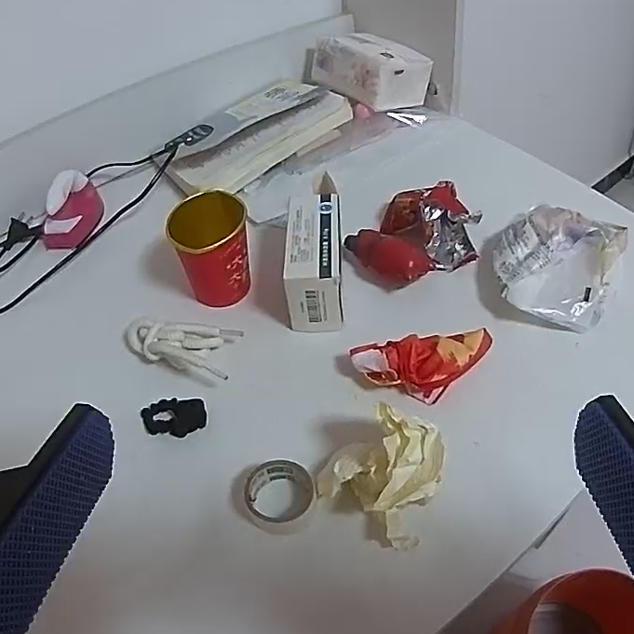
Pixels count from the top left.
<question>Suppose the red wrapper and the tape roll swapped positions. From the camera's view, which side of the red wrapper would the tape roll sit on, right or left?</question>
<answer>right</answer>
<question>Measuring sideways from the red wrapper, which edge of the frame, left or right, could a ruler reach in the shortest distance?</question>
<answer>right</answer>
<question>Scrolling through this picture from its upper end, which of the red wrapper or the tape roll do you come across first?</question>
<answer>the red wrapper</answer>
